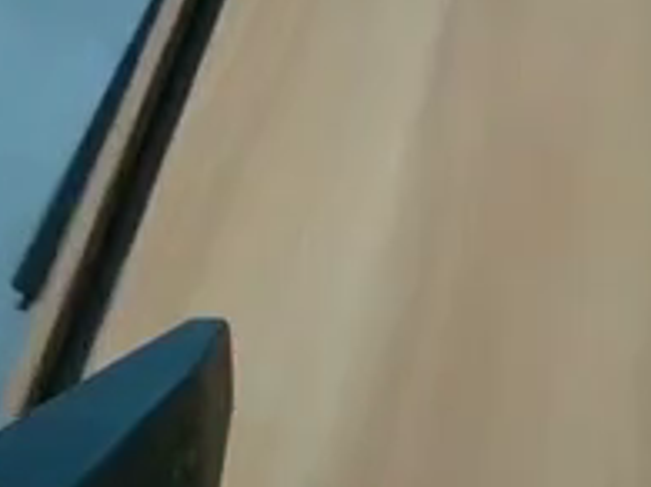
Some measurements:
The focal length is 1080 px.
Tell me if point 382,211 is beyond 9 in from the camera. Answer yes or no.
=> Yes.
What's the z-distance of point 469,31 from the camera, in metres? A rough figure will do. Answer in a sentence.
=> The range from the camera to point 469,31 is 0.40 m.
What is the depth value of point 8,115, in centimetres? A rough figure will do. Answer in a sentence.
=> Looking through the camera, point 8,115 is about 147 cm away.
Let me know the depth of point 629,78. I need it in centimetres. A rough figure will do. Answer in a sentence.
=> Point 629,78 lies at roughly 39 cm from the camera.
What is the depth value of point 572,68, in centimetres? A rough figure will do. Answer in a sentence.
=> The z-distance from the camera to point 572,68 is 39 cm.
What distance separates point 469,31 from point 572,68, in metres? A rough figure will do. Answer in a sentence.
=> Taking depth into account, point 469,31 and point 572,68 are 0.04 m apart.
